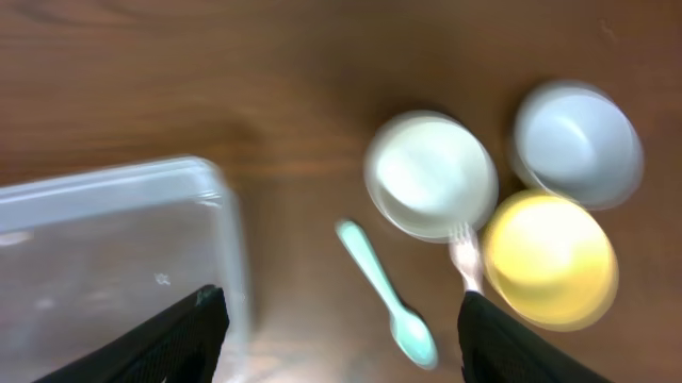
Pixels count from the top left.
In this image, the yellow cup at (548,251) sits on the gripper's right.
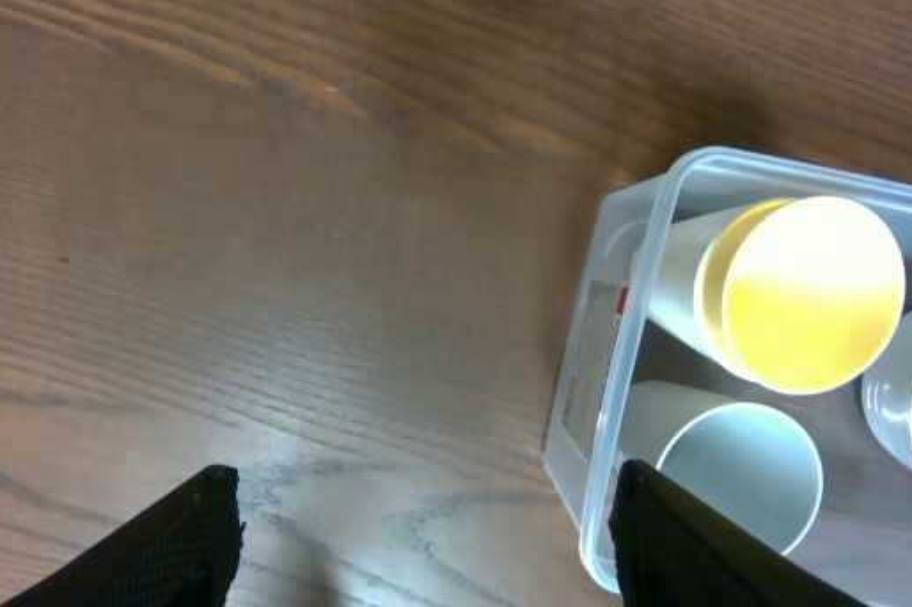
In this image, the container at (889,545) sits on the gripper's right.
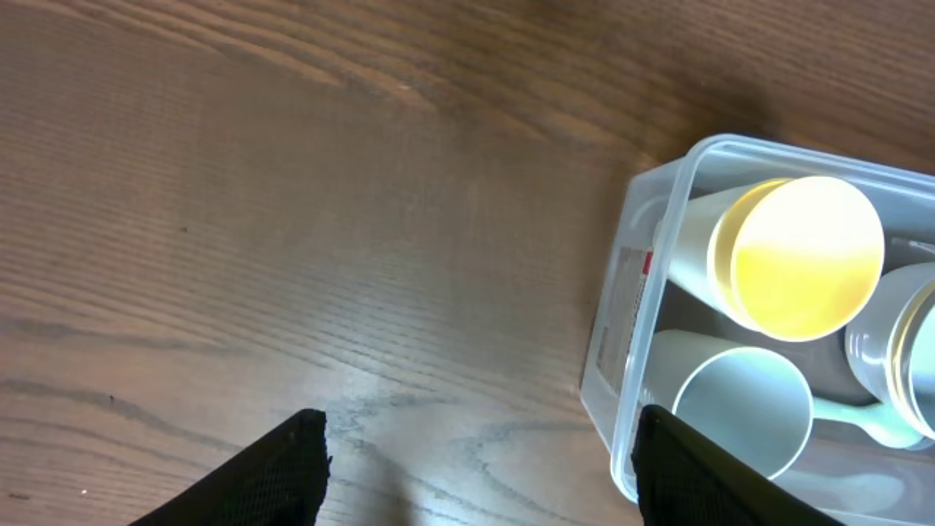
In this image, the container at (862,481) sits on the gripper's right.
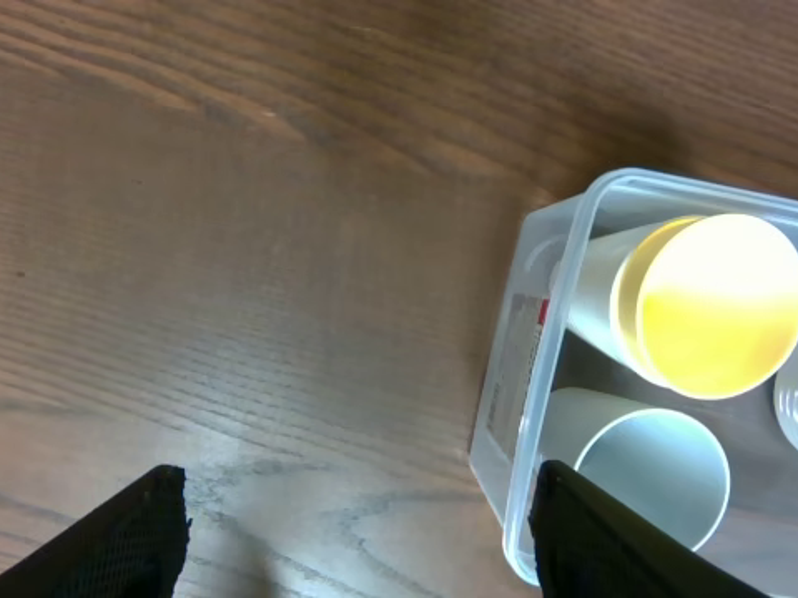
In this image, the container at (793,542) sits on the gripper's right.
